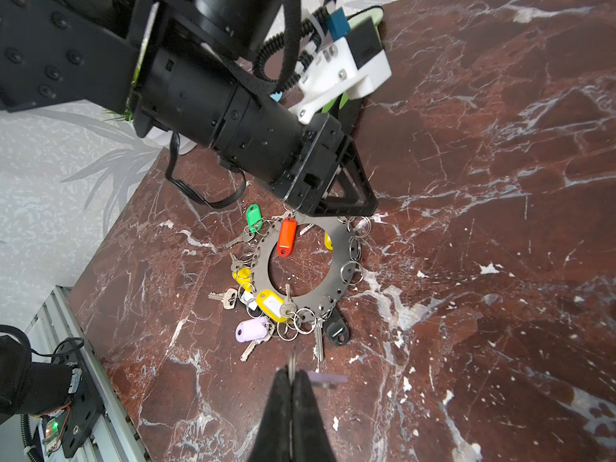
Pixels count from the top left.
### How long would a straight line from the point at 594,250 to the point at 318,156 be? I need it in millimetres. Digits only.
209

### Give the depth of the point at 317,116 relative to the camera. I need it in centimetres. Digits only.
19.5

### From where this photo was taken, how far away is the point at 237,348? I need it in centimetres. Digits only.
29.6

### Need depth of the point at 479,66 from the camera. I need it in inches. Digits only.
12.5

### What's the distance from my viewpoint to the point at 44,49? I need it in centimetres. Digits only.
11.0

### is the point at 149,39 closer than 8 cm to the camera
nope

